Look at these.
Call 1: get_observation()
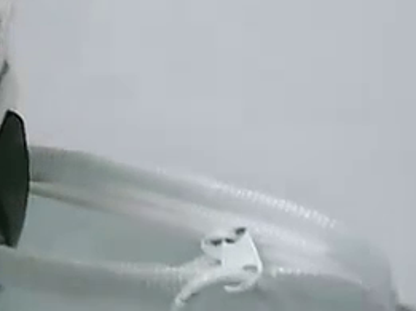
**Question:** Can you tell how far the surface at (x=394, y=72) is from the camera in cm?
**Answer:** 45.0 centimeters.

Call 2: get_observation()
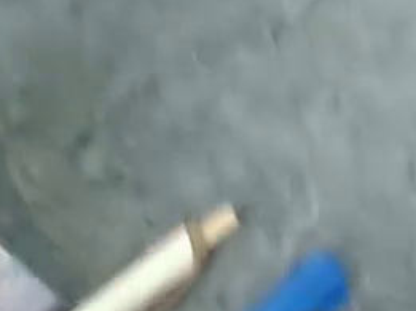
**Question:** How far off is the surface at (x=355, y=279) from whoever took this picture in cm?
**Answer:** 19.6 centimeters.

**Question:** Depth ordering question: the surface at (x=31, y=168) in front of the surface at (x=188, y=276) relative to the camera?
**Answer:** No.

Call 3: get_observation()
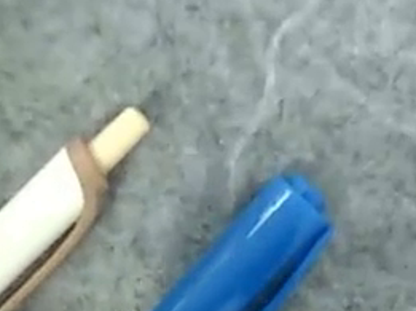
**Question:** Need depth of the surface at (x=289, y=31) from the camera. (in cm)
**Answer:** 13.2 centimeters.

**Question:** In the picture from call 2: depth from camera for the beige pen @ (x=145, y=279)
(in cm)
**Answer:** 19.8 centimeters.

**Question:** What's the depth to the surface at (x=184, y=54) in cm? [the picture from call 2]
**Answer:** 24.1 centimeters.

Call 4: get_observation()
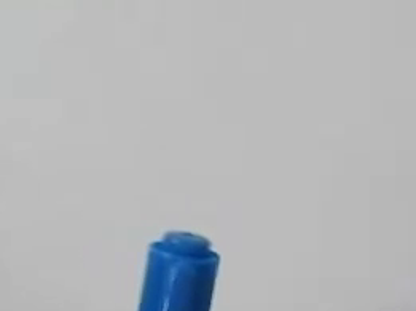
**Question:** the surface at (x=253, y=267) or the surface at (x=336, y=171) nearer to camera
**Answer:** The surface at (x=336, y=171).

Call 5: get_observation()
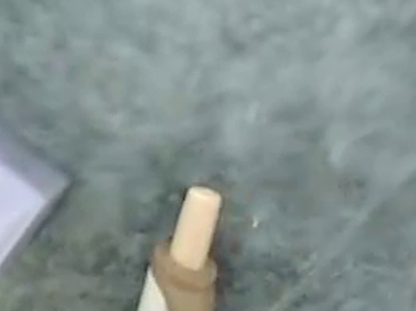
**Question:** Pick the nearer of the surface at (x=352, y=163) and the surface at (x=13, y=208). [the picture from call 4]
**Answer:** The surface at (x=352, y=163).

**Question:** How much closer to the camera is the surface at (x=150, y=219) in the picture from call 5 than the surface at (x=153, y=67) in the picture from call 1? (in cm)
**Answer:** 45.9 centimeters.

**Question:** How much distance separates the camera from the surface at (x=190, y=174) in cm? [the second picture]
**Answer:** 22.1 centimeters.

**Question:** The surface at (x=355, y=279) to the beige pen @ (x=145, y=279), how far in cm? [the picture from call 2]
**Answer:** 5.8 centimeters.

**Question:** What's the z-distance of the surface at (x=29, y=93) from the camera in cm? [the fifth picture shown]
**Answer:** 12.1 centimeters.

